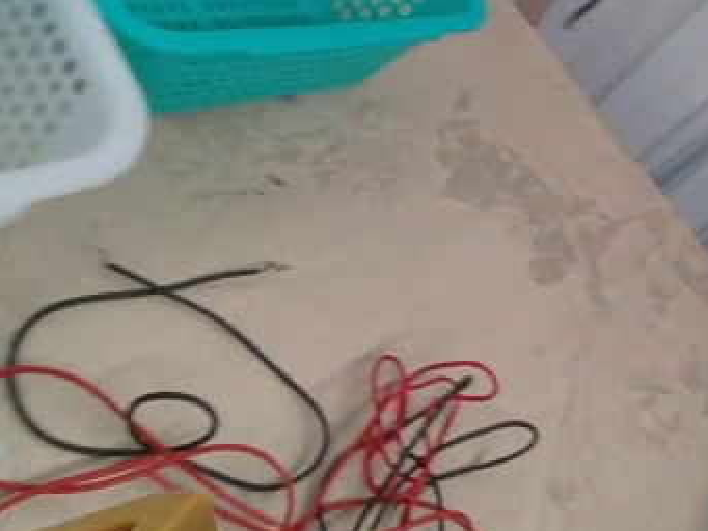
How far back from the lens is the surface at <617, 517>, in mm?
Its depth is about 491 millimeters.

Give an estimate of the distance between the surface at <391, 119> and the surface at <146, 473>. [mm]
309 millimeters or so.

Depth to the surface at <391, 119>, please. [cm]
It's 58 centimeters away.

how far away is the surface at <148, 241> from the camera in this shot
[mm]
Roughly 436 millimeters.

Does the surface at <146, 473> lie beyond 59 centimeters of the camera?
no

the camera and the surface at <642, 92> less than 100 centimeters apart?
yes

